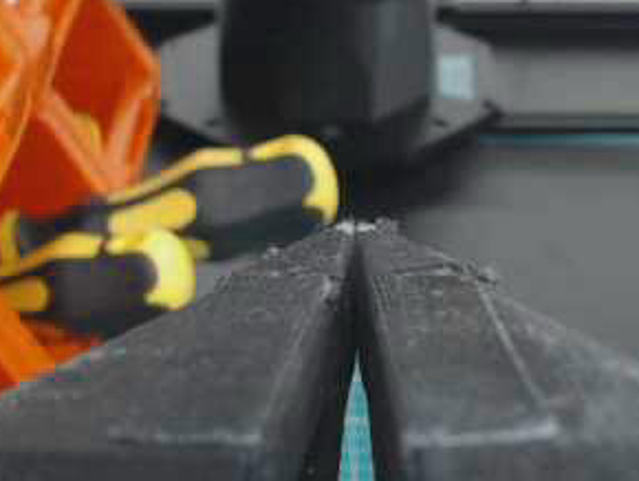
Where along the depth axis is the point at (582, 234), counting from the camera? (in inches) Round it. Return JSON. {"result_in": 28}
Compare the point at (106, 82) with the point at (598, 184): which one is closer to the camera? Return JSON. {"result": "point at (106, 82)"}
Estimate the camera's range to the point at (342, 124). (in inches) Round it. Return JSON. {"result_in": 30}
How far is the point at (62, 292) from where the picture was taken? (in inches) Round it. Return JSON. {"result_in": 15}
